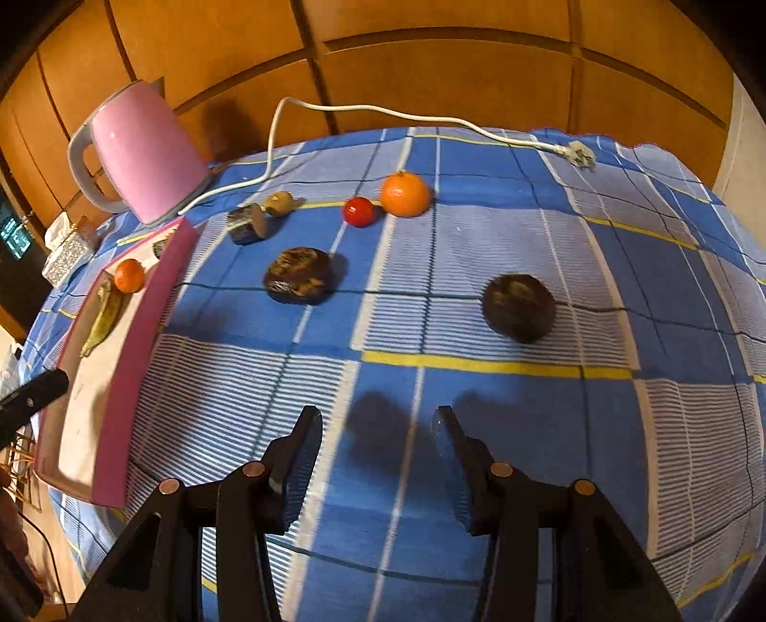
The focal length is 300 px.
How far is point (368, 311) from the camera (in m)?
0.181
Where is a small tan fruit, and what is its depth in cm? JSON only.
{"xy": [279, 204], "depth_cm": 24.9}
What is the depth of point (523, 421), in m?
0.127
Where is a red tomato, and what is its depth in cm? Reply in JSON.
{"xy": [358, 211], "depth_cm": 21.9}
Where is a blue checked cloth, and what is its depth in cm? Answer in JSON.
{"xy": [479, 407], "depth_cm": 13.5}
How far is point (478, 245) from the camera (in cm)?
20.0
